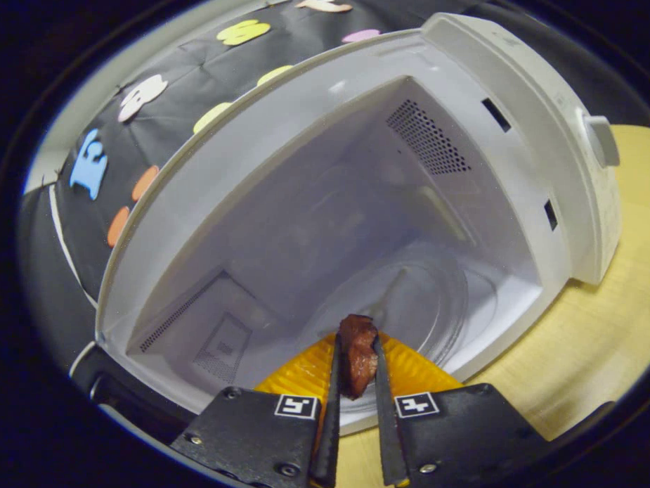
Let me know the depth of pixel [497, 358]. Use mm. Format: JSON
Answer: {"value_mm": 130}
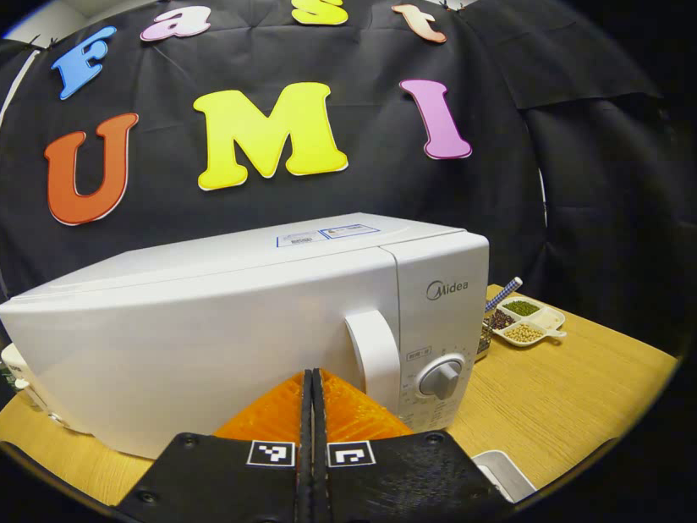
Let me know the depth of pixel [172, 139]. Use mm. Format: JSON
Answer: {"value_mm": 451}
